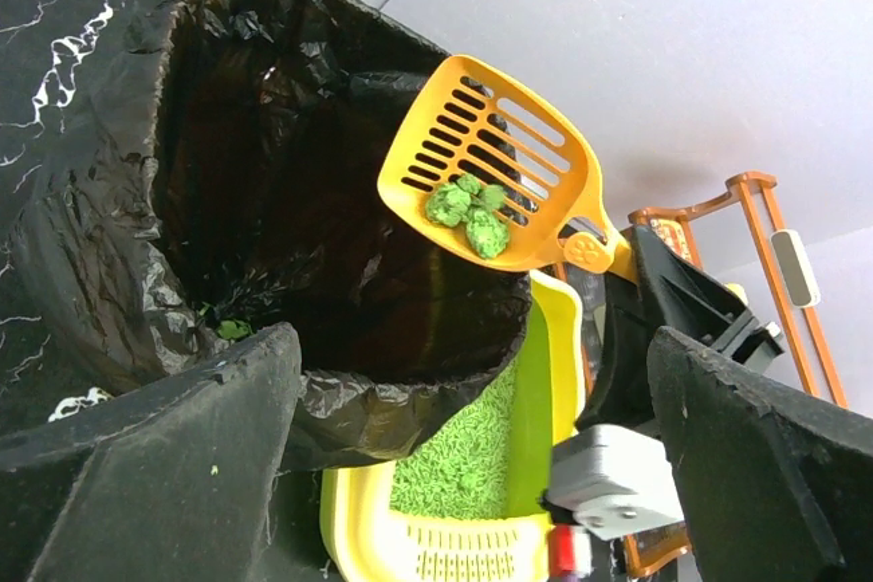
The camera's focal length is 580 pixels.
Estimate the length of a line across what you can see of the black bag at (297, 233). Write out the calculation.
Actual size ≈ 26.3 cm
Edge pixels: (89, 107), (508, 360)
Size in the image = √((508 - 89)² + (360 - 107)²) = 489 px
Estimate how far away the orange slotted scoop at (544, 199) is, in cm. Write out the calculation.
Actual size ≈ 14.5 cm
Edge pixels: (402, 122), (627, 244)
Size in the image = √((627 - 402)² + (244 - 122)²) = 256 px
Depth = focal length · actual size / size in the image = 580 · 14.5 / 256 = 32.9 cm
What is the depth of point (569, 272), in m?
0.929
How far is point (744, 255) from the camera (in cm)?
96.5
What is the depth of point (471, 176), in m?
0.345
